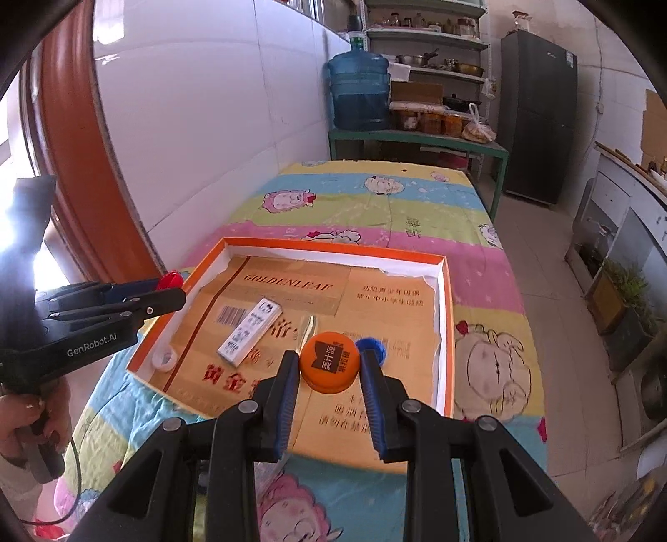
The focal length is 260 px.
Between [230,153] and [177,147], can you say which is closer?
[177,147]

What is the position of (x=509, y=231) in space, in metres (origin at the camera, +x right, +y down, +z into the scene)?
(1.097, -0.367, 1.272)

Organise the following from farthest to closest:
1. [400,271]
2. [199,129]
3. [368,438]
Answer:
[199,129] > [400,271] > [368,438]

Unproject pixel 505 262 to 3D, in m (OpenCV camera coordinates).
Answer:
(0.255, -0.041, 0.311)

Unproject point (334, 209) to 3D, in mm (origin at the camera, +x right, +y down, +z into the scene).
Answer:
(6, -144, 437)

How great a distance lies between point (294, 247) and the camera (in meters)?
0.322

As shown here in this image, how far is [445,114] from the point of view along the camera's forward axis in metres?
0.846

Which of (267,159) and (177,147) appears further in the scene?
(267,159)

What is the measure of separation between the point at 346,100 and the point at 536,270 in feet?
4.118

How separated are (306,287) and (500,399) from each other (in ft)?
0.789

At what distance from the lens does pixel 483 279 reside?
0.953 feet

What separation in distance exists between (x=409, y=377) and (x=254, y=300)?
0.185 meters

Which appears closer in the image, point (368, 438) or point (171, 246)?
point (368, 438)

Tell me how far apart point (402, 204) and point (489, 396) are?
361mm

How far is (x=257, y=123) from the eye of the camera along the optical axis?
0.505m

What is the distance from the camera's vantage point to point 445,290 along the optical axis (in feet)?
0.814

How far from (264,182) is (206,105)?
27.3 centimetres

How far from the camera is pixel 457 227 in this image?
37.8 cm

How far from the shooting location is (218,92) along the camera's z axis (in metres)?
0.355

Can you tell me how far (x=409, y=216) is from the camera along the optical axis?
40.5cm

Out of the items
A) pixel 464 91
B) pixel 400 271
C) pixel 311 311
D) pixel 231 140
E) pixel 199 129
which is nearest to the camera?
pixel 311 311

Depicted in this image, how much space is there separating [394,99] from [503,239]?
38.14 inches

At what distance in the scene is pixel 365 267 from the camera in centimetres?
31.5
